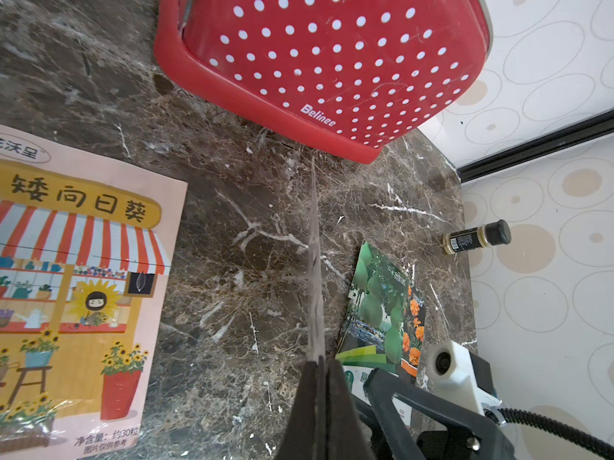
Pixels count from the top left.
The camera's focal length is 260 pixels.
In terms of distance to the camera, which is greater: the point at (x=223, y=171) or the point at (x=494, y=80)? The farther one is the point at (x=494, y=80).
distance from camera to the point at (x=327, y=127)? 282 millimeters from the camera.
Is the point at (x=325, y=365) out past 200 millimeters from the camera? No.
The point at (x=49, y=49) or the point at (x=426, y=87), which one's closer? That would be the point at (x=49, y=49).
Give the 3D distance separating the point at (x=325, y=365) and the point at (x=49, y=49). They're about 261 millimeters apart.
So how far is the point at (x=494, y=80) from the point at (x=426, y=87)? ~363 millimeters
Depth of the point at (x=199, y=94) from the viewer? Maybe 228 millimeters.
